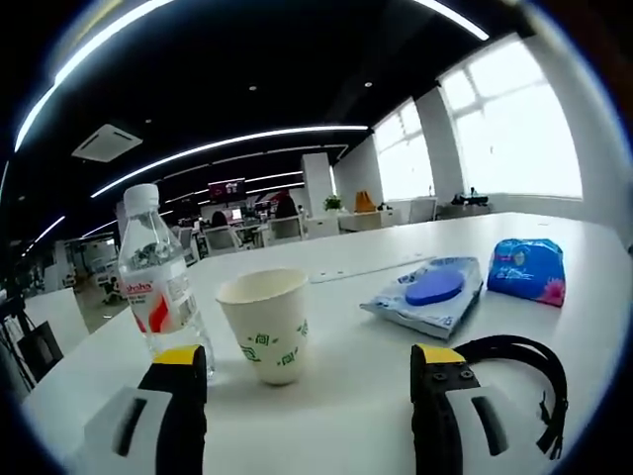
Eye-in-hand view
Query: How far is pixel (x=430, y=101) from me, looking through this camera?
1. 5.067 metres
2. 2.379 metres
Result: 2. 2.379 metres
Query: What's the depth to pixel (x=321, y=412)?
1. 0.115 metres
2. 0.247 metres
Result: 1. 0.115 metres
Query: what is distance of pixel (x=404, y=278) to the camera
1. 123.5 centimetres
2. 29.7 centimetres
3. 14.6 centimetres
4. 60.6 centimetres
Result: 2. 29.7 centimetres
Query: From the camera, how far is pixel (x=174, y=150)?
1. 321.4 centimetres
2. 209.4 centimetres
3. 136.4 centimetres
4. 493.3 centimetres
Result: 1. 321.4 centimetres
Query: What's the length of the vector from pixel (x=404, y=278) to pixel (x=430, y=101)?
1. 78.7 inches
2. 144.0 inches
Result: 2. 144.0 inches
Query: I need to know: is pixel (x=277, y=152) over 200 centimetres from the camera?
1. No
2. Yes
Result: 2. Yes
